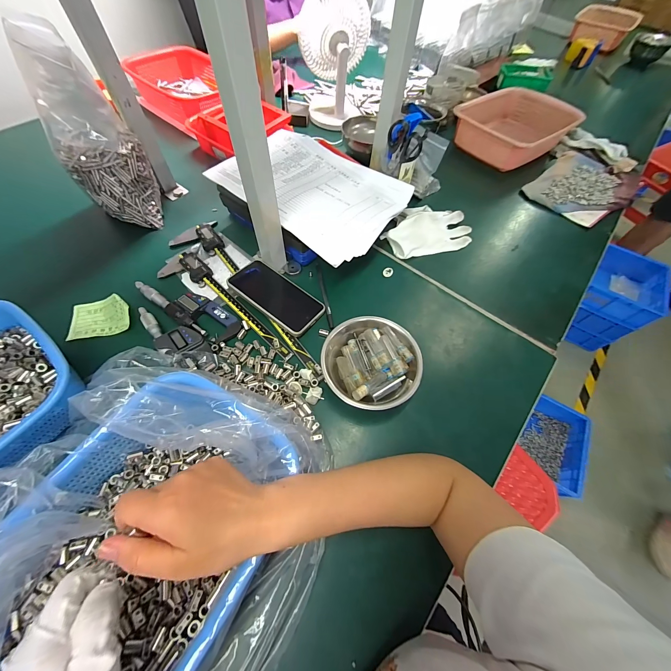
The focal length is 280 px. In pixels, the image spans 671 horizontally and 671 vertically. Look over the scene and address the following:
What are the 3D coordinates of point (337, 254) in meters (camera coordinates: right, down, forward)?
(0.003, -0.123, 0.429)

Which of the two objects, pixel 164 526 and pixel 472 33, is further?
pixel 472 33

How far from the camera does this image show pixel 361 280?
49.0 centimetres

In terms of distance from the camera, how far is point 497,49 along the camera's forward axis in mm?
1087

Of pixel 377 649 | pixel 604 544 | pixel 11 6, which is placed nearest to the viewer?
pixel 377 649

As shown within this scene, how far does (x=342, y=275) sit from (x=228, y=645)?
1.539 feet

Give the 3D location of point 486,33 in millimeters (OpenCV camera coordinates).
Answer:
(529, -1057, 985)

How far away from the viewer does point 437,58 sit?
3.206 ft

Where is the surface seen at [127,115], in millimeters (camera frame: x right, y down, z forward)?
(-351, -370, 474)

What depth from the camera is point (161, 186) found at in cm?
57.3

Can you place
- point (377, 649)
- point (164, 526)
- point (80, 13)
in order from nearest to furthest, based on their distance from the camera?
point (164, 526) < point (377, 649) < point (80, 13)

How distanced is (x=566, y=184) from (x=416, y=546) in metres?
0.837

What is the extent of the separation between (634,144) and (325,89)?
163.5 centimetres

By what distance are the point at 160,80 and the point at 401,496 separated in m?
1.172

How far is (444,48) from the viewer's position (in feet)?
3.088

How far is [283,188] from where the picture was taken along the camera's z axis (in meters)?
0.483

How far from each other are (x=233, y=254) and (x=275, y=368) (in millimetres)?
243

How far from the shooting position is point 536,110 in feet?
2.530

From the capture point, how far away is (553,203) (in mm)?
633

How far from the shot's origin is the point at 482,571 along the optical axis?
8.29 inches

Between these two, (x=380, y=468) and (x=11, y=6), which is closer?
(x=380, y=468)

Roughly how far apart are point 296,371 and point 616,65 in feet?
6.513

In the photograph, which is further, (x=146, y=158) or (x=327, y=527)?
(x=146, y=158)
